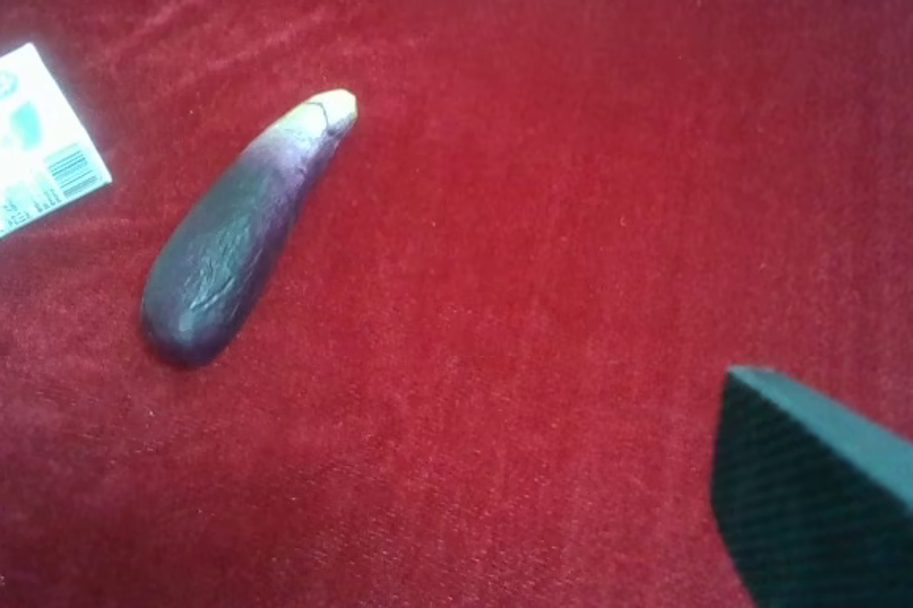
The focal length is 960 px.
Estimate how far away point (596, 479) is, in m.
0.37
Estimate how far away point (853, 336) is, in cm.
39.8
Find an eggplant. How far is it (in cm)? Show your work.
Position in the image: (238, 232)
Endpoints: (205, 194), (285, 239)
Span in pixels = sqrt((285 - 205)^2 + (239 - 194)^2) = 92 px
Real span: about 3.9 cm
Distance from the camera = focal length * real span / span in pixels = 960 * 3.9 / 92 = 40.7 cm
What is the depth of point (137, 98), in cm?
50.0
